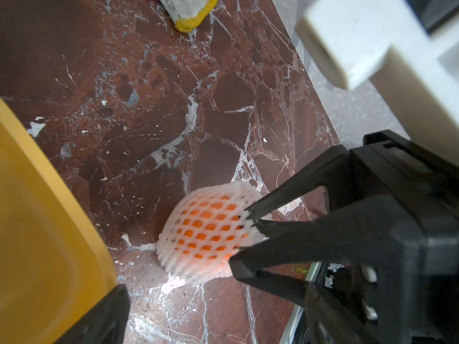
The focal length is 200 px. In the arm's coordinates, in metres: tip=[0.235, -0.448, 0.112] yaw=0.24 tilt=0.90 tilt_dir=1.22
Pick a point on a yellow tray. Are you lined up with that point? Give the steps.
Yellow tray: pixel (21, 271)
Going straight down, the gripper lands at: (149, 267)
Gap right in the picture ≈ -0.082 m
Gap up in the picture ≈ 0.004 m
Picture right, in the arm's axes = (cos(yaw), sin(yaw)) = (cos(0.24), sin(0.24)) = (0.971, 0.238)
Picture up, in the arm's axes = (-sin(yaw), cos(yaw)) = (-0.238, 0.971)
Move = gap right × picture right + gap up × picture up = -0.082 × (0.971, 0.238) + 0.004 × (-0.238, 0.971) = (-0.081, -0.016) m
New position = tip + move = (0.235, -0.448) + (-0.081, -0.016) = (0.154, -0.464) m
Length of the move = √((-0.081)² + (-0.016)²) = 0.083 m
Lined up (within 0.02 m)? 0.083 ≥ 0.02, so no
